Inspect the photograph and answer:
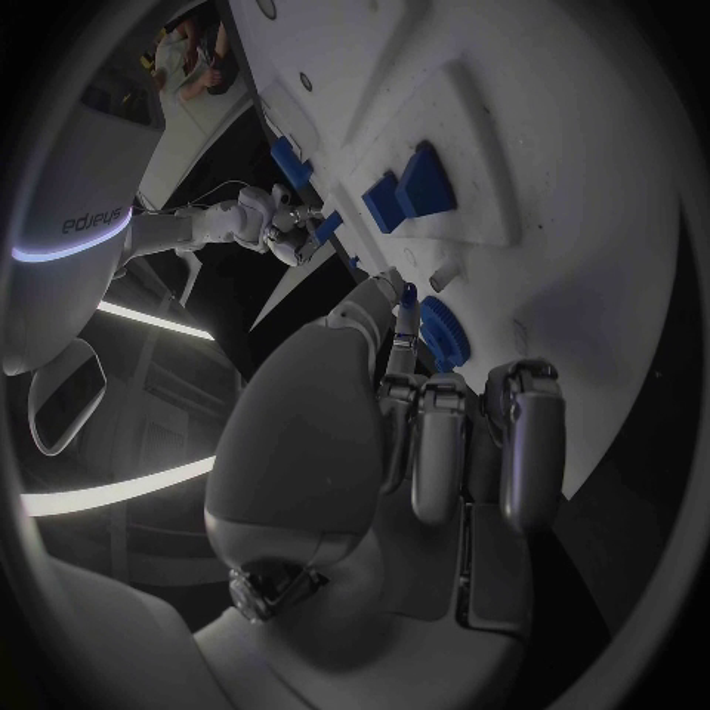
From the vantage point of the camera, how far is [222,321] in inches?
49.51

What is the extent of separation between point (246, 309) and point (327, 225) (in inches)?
51.14

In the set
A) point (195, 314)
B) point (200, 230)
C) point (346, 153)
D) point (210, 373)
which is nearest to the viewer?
point (346, 153)

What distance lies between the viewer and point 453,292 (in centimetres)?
12.8

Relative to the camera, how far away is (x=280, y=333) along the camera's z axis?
137.6 centimetres

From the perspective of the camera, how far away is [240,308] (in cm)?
126.1

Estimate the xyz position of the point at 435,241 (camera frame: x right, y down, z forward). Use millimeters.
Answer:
(49, -57, 110)

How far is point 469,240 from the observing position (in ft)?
0.23

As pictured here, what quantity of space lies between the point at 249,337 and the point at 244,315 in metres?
0.14

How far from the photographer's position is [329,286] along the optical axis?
132.9 cm

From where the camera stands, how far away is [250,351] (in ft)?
4.53

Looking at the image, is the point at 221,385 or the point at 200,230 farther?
the point at 221,385

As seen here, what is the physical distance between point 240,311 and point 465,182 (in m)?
1.50

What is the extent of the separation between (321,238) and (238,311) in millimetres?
1317

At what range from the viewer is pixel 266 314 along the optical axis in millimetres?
1319

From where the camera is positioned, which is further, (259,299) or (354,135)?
(259,299)

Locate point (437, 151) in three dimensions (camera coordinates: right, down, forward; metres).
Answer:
(0.029, -0.059, 0.053)

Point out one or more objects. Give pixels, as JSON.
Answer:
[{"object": "small blue peg", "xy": [410, 292]}]
